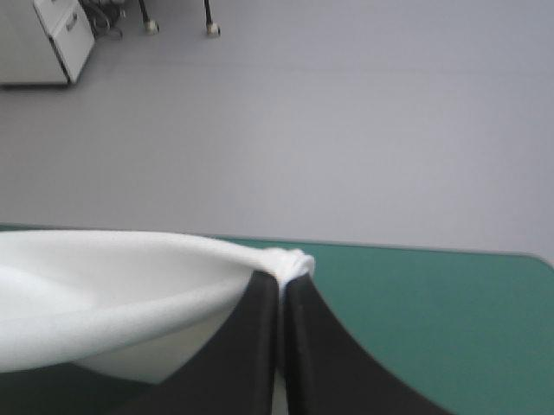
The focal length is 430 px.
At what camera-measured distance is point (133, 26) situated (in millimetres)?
872

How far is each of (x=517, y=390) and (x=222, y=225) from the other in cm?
35.9

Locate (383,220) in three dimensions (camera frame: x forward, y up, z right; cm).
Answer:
(54.4, -4.2, 13.7)

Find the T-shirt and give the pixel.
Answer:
(113, 295)

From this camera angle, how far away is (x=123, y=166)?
613 millimetres

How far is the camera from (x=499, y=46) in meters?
0.810

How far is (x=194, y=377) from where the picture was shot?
6.9cm

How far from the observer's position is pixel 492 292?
47.7cm

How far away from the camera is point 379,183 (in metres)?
0.585

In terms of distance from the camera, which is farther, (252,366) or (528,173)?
(528,173)

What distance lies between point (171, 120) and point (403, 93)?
385 millimetres

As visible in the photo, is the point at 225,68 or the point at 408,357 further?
the point at 225,68

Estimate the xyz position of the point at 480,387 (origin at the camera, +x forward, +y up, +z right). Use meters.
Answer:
(0.416, -0.193, 0.198)

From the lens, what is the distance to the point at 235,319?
90mm

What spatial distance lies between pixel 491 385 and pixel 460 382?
3.0 cm

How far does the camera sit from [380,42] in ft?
2.703

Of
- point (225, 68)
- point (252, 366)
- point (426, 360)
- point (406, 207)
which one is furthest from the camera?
point (225, 68)
